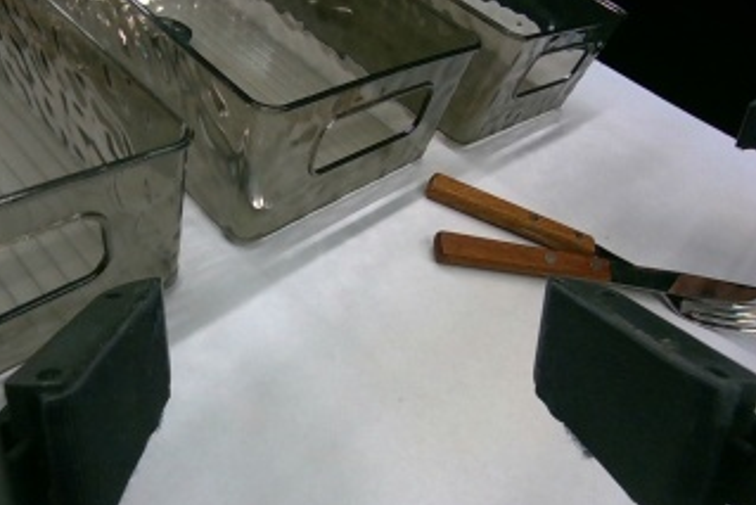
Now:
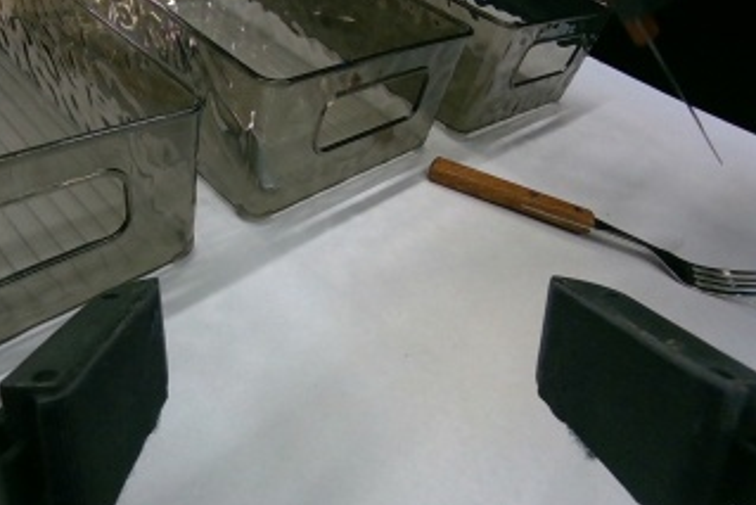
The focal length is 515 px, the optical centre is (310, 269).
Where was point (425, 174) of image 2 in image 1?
[423, 190]
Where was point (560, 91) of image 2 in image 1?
[562, 98]
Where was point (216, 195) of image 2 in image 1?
[203, 215]
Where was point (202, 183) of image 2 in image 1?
[188, 202]
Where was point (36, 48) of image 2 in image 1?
[6, 42]
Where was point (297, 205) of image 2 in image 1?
[289, 225]
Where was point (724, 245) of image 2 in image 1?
[721, 271]
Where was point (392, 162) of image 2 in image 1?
[389, 176]
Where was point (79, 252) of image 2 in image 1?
[51, 296]
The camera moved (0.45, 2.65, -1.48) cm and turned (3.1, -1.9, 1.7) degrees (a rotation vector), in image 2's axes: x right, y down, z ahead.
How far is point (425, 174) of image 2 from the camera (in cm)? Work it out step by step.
Same point in image 1: (423, 190)
Lens distortion: small
With the camera's turn undone = (423, 190) rotated by (-3.1, 1.9, -1.7) degrees = (438, 214)
Disparity in y = 214 - 174 = 40 px
Pixels from centre = 214 - 269 = -55 px
Depth = (focal length * move down - pixels from centre * move ahead) / disparity = (515 * 2.65 - (-55) * (-1.48)) / 40 = (1364.75 - 81.4) / 40 = 1283.35 / 40 = 32.1 cm
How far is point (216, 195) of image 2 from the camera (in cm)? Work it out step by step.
Same point in image 1: (203, 215)
Lens distortion: small
With the camera's turn undone = (203, 215) rotated by (-3.1, 1.9, -1.7) degrees = (220, 246)
Disparity in y = 246 - 195 = 51 px
Pixels from centre = 246 - 269 = -23 px
Depth = (focal length * move down - pixels from centre * move ahead) / disparity = (515 * 2.65 - (-23) * (-1.48)) / 51 = (1364.75 - 34.04) / 51 = 1330.71 / 51 = 26.1 cm
